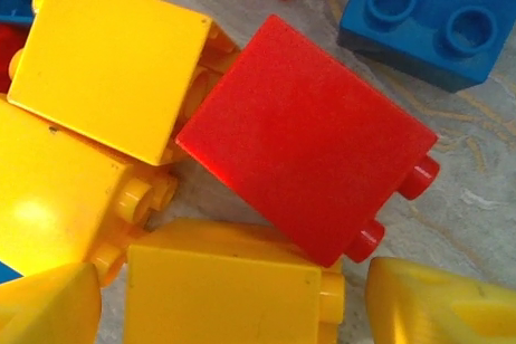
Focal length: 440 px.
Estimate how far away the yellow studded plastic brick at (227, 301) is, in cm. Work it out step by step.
Physical span ~ 3.9 cm
Edges: (125, 301), (344, 301)
Apparent span = 344 - 125 = 219 px
Distance from the camera = focal length * physical span / apparent span = 440 * 3.9 / 219 = 7.8 cm
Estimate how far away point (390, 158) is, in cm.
7.7
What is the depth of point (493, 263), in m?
0.102
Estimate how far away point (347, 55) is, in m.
0.111
